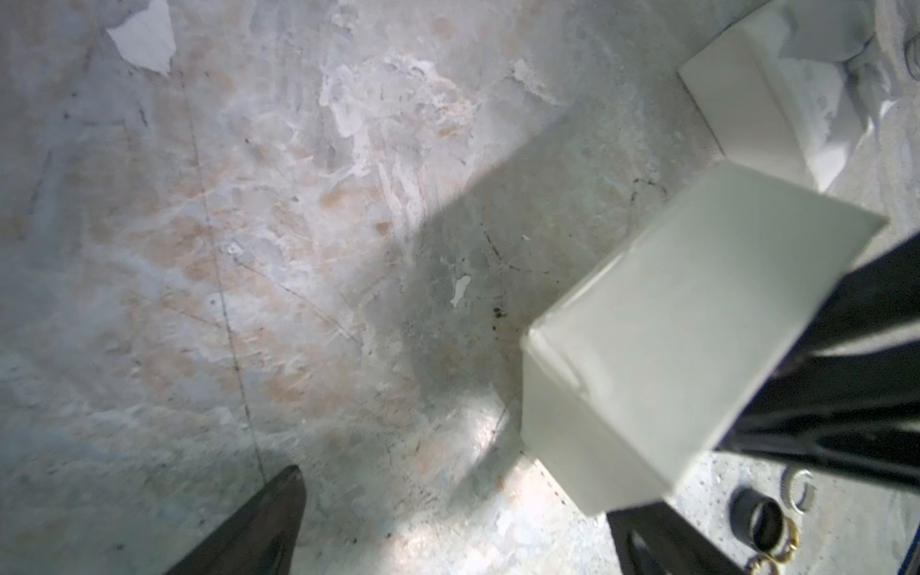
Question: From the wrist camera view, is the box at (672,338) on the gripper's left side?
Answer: No

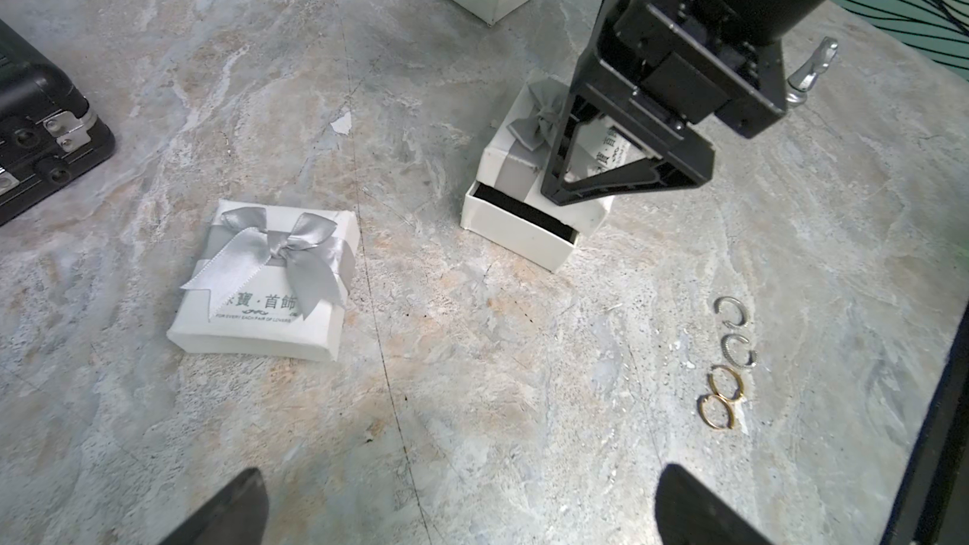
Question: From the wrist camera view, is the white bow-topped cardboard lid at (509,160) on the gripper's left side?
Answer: No

